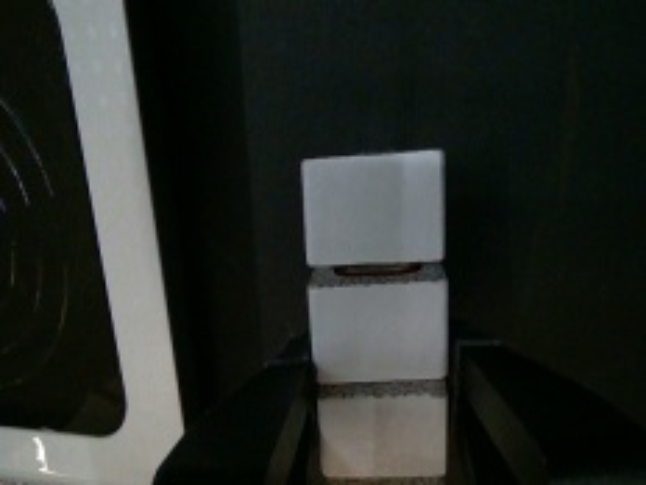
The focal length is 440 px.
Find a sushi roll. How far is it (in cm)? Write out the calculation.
Pixel: (377, 216)
Edge pixels: (305, 211), (444, 206)
Span in the image = √((444 − 305)² + (211 − 206)²) = 139 px
Real span ≈ 3.4 cm
Distance = focal length × real span ÷ span in the image = 440 × 3.4 ÷ 139 = 10.8 cm
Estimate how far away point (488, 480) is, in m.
0.112
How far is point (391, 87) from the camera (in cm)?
14.0
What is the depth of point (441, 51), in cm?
13.5
